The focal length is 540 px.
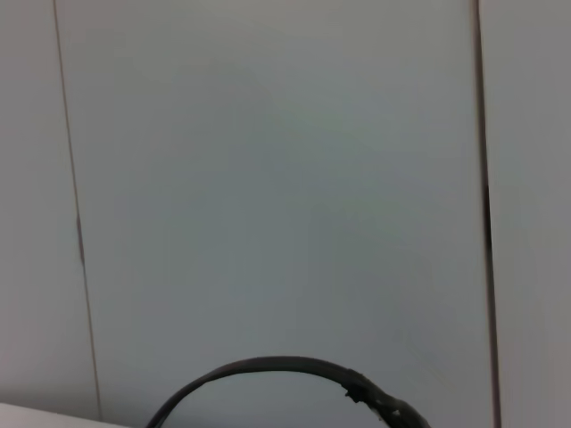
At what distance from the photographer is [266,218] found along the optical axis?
47.5 centimetres

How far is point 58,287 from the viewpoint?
56.8cm

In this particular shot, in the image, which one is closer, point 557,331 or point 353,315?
point 557,331

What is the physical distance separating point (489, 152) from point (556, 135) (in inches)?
1.77

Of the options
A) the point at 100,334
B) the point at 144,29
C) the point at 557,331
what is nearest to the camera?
the point at 557,331

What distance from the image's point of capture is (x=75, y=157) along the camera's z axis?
542mm

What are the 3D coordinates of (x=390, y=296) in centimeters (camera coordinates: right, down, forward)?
(8.1, 6.7, 44.3)

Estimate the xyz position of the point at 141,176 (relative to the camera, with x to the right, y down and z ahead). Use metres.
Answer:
(-0.143, -0.037, 0.517)

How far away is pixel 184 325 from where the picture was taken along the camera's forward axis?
51.9 centimetres

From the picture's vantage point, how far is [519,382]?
41.6 cm

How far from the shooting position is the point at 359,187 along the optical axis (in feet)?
1.449

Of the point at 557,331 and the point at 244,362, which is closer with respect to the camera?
the point at 557,331

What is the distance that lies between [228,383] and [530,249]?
0.291 meters

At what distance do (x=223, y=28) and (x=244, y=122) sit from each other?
82mm

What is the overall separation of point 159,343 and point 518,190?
355 mm

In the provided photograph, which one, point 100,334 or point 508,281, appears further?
point 100,334

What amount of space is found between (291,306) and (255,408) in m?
0.107

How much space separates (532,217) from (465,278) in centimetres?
6.7

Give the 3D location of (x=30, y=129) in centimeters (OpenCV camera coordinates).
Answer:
(-26.6, -8.7, 55.7)

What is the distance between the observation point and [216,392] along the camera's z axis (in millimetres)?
515

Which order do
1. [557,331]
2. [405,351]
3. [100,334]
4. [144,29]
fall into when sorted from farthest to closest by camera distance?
[100,334]
[144,29]
[405,351]
[557,331]

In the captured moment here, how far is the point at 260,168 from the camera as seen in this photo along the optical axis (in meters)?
0.472

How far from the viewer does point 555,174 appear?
0.388 metres
